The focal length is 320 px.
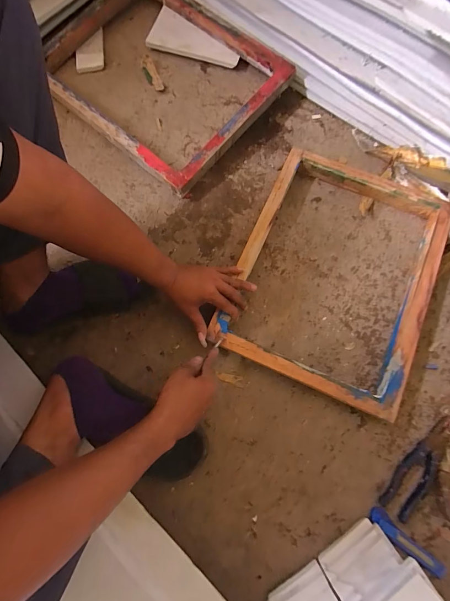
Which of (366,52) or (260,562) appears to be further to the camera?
(366,52)

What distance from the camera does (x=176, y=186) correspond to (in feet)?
2.147

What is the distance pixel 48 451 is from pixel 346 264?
0.607 metres

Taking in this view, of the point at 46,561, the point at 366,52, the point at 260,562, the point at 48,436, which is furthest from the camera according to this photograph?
the point at 366,52

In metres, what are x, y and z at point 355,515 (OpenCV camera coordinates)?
(0.217, 0.356, 0.547)

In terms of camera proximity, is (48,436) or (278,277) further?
(278,277)

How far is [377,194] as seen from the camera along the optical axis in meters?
0.659

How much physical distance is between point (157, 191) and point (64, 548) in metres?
0.605

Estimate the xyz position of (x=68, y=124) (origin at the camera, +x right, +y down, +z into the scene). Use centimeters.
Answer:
(-36.0, -40.7, 70.5)

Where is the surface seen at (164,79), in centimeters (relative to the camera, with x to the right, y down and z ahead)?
(-14.9, -54.2, 75.3)

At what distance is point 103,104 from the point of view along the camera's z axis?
72.0 centimetres

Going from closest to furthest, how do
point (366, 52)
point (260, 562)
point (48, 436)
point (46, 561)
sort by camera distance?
point (46, 561) → point (48, 436) → point (260, 562) → point (366, 52)

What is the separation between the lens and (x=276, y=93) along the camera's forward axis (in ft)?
2.267

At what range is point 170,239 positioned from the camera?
26.08 inches

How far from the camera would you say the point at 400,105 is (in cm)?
63.7

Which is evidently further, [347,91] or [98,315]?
[347,91]

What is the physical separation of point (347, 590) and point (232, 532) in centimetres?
17.9

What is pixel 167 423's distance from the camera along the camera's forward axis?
41.8cm

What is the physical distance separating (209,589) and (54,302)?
0.529 m

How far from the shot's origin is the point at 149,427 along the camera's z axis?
15.97 inches

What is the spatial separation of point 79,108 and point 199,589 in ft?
2.958

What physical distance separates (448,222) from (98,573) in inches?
33.11

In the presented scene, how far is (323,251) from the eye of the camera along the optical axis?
0.660 metres
